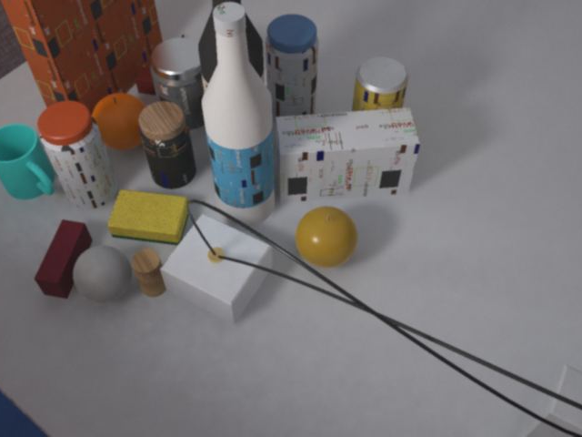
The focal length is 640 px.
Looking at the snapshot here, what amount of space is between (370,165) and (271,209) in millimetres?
139

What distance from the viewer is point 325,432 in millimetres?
677

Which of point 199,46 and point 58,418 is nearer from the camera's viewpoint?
point 58,418

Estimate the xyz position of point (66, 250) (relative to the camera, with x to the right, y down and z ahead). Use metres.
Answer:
(-0.267, 0.038, 0.759)

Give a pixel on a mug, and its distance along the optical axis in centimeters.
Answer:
(24,168), 80.6 centimeters

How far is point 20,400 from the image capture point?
694 mm

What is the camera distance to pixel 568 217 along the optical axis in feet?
2.749

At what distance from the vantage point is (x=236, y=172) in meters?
0.738

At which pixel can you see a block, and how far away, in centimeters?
(63,259), 75.2 centimeters

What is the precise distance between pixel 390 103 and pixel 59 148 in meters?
0.407

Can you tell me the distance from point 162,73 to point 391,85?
296mm

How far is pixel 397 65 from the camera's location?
2.702 ft

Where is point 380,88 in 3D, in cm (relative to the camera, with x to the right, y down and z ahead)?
(11.1, -16.0, 80.0)

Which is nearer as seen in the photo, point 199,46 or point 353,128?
point 199,46

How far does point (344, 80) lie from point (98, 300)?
496 millimetres

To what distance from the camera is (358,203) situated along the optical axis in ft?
2.786

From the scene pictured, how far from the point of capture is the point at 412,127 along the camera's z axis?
0.794 metres

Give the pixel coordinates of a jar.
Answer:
[77, 154]

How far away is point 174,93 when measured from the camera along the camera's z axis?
2.811 feet
